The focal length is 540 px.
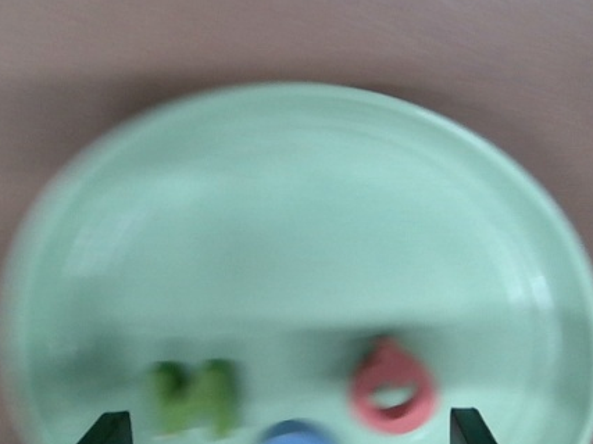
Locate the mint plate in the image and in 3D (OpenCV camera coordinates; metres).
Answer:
(297, 221), at (0.001, 0.000, 0.181)

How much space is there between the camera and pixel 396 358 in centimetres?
19.0

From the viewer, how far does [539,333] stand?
177 millimetres

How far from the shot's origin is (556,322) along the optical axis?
169 mm

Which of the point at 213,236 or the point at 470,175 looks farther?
the point at 213,236

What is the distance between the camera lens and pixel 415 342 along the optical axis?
0.624 ft

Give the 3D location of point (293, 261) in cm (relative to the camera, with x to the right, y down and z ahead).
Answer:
(-0.1, 1.4, 18.6)

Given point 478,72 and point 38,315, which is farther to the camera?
point 38,315

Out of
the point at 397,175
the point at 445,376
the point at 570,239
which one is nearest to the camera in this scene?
the point at 570,239

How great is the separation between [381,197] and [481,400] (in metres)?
0.09

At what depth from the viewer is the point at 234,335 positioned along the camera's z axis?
7.79 inches

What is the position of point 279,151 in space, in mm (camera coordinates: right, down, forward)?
(-5, -22, 173)

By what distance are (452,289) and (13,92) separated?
6.35 inches

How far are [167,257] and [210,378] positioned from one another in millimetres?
48

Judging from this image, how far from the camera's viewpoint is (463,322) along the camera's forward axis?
0.18 metres

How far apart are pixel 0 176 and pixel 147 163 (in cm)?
6.0

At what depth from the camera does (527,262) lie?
16.9 cm

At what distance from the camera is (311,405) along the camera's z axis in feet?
0.67
